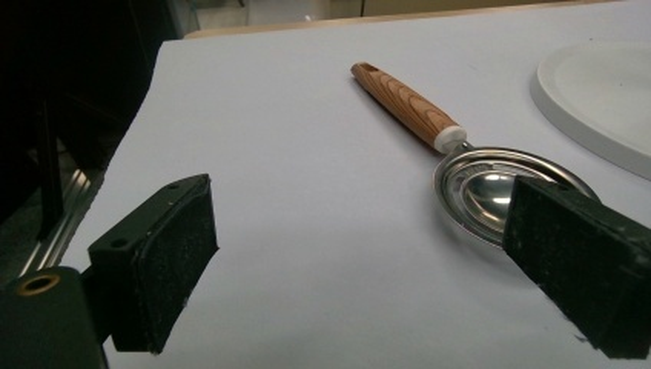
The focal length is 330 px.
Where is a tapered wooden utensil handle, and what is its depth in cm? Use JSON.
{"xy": [419, 114], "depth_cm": 20.0}
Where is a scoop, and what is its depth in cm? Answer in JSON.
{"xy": [475, 172], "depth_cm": 16.8}
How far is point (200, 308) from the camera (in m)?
0.134
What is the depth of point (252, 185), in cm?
18.6
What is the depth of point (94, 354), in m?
0.045
